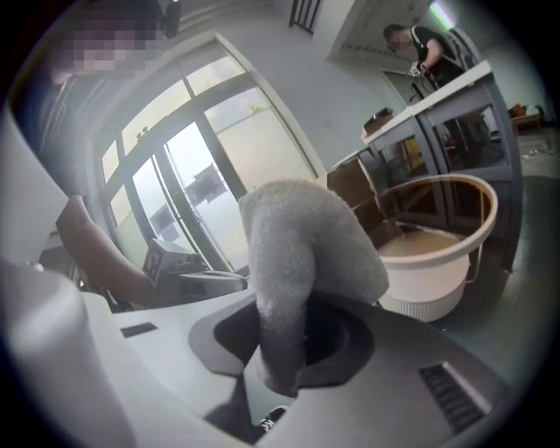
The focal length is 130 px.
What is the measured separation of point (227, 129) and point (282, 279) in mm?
2206

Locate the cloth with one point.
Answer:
(297,255)

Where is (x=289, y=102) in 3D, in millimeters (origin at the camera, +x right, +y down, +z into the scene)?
(96, -1487, 1299)

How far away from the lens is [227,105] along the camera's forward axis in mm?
1554

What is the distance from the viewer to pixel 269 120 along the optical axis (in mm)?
1640

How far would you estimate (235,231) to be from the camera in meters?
1.736

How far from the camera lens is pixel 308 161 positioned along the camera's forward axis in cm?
169.4

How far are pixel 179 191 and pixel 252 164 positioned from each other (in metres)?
1.100

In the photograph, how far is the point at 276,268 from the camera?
0.236ft

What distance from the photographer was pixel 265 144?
1.678 metres

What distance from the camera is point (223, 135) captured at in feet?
5.248

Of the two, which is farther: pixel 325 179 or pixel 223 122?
pixel 223 122

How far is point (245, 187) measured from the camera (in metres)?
1.693

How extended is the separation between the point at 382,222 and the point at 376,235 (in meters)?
0.111

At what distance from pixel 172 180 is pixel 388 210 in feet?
8.210

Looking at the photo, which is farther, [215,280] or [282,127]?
[282,127]

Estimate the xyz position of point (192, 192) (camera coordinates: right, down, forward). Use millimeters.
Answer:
(-1242, -418, 1611)

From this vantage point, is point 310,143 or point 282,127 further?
point 282,127
